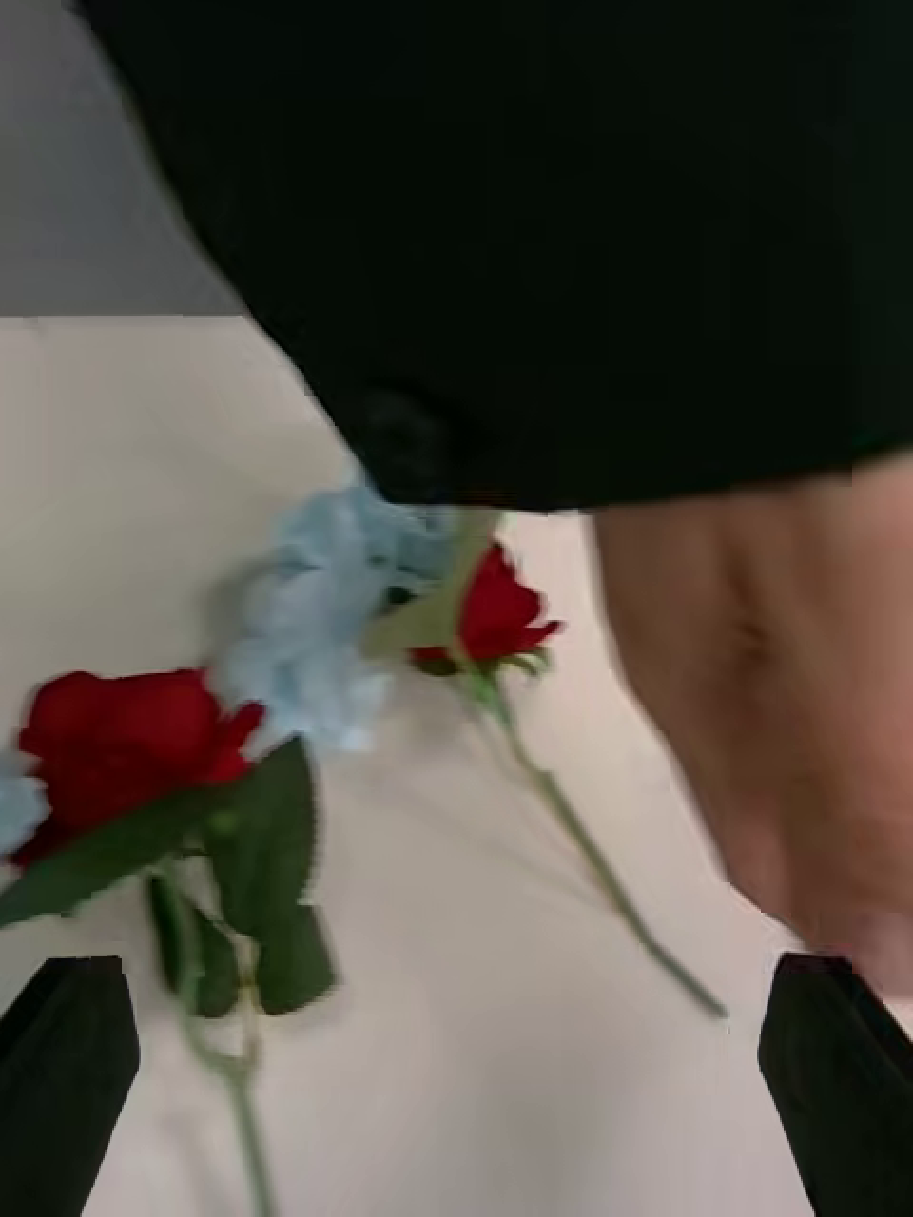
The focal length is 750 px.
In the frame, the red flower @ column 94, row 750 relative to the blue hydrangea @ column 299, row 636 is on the left.
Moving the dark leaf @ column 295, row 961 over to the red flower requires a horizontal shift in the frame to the left.
